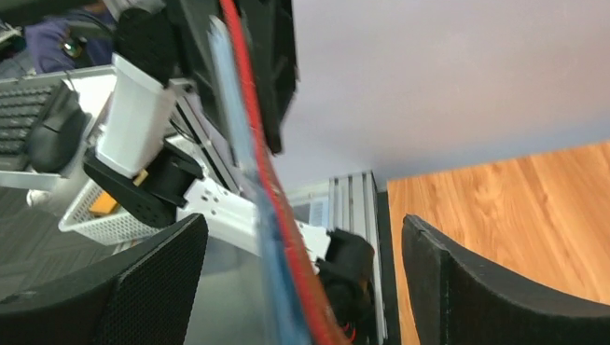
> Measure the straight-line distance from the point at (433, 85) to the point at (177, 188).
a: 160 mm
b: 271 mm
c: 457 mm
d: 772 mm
c
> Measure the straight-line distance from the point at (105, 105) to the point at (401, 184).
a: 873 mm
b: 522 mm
b
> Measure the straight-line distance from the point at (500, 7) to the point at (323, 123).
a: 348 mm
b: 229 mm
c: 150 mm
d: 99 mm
a
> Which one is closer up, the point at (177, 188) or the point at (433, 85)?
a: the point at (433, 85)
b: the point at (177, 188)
b
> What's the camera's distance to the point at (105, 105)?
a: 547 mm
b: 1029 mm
a
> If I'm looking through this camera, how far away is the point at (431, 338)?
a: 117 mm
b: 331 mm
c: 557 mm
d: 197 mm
a
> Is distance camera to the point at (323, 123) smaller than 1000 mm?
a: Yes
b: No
a
